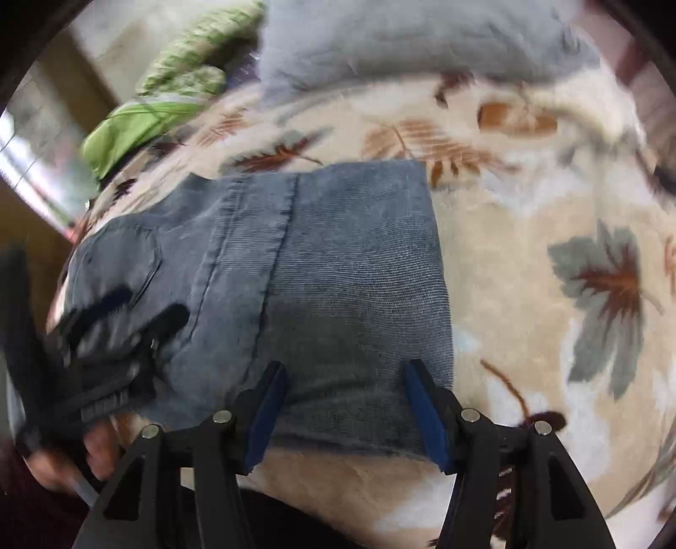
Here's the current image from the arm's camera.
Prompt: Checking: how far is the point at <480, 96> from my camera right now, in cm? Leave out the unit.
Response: 25.6

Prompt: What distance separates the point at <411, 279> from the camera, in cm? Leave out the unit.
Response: 14.4

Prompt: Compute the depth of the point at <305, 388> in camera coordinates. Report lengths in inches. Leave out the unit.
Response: 5.2

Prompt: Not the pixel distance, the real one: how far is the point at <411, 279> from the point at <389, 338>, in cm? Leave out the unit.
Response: 3.6

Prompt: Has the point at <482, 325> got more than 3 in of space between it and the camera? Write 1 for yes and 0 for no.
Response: 1

